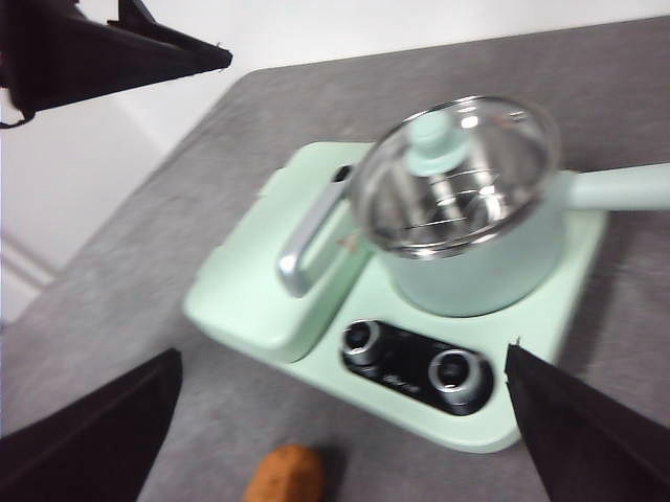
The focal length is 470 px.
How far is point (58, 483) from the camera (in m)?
0.078
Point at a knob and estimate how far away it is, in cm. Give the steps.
Position in the image: (361, 339)
Opposite edges: (362, 320), (362, 365)
Apparent span = 365 - 320 = 45 px
Physical span: about 3.6 cm
Distance = focal length * physical span / apparent span = 470 * 3.6 / 45 = 37.6 cm
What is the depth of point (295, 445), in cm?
39.2
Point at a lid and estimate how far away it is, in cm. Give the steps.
Position in the image: (462, 172)
Opposite edges: (358, 222), (555, 127)
Apparent span = sqrt((555 - 358)^2 + (222 - 127)^2) = 219 px
Physical span: about 15.7 cm
Distance = focal length * physical span / apparent span = 470 * 15.7 / 219 = 33.7 cm
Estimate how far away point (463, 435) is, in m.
0.321
